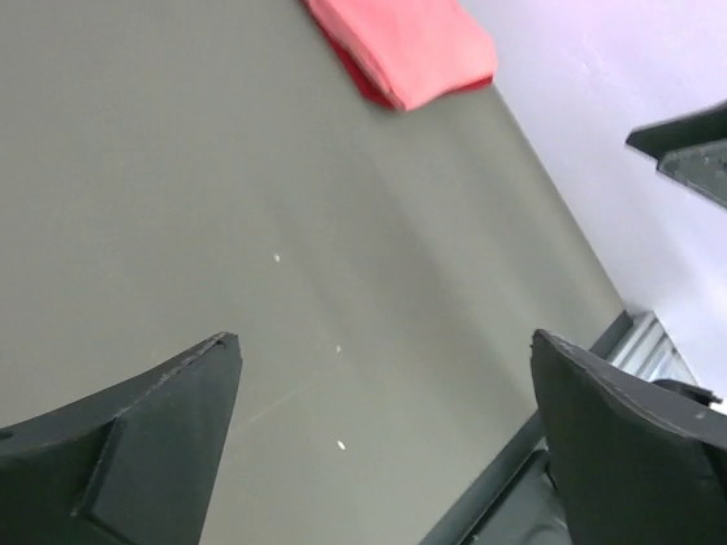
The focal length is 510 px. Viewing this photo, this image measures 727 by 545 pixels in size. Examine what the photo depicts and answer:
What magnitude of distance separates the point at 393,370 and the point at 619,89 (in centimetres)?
56.5

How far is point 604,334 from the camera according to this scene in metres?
0.750

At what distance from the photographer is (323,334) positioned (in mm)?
495

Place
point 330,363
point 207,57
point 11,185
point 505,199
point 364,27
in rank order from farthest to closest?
point 505,199 > point 364,27 > point 207,57 > point 330,363 > point 11,185

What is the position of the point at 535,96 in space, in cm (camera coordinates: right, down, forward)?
(28.9, -29.5, 84.5)

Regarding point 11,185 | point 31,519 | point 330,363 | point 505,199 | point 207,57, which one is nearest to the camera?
point 31,519

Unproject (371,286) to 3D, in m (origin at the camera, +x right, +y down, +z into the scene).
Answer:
(0.009, 0.015, 0.548)

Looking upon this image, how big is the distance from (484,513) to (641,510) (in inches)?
19.72

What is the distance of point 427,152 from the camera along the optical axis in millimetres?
676

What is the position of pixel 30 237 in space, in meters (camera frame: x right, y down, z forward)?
(-0.253, -0.027, 0.392)

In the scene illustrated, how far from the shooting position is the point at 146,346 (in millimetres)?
407

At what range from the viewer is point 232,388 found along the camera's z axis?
14.2 cm

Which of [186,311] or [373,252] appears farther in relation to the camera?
[373,252]

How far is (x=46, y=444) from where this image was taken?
6.9cm

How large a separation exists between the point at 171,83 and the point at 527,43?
0.588 metres

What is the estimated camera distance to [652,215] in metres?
0.785

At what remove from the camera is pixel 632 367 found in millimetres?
752

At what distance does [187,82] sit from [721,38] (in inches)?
26.18

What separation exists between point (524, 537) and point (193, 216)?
0.475 m

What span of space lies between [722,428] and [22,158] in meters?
0.481

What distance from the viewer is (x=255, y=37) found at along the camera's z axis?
58.6 centimetres

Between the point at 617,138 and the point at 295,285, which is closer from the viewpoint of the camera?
the point at 295,285

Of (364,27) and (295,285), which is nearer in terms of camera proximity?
(295,285)
